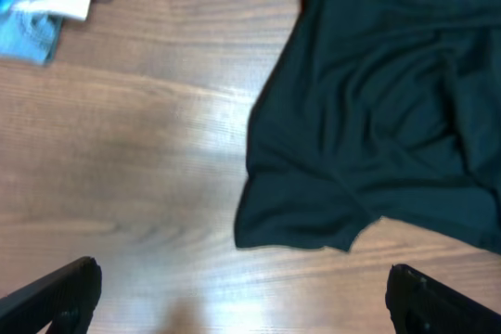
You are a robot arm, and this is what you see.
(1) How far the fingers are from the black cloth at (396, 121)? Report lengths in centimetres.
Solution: approx. 34.3 centimeters
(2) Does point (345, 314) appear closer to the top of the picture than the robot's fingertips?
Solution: no
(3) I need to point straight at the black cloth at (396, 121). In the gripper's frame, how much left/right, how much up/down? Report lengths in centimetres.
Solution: right by 18.5 centimeters / down by 3.9 centimeters
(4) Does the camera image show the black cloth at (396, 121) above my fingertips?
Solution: yes
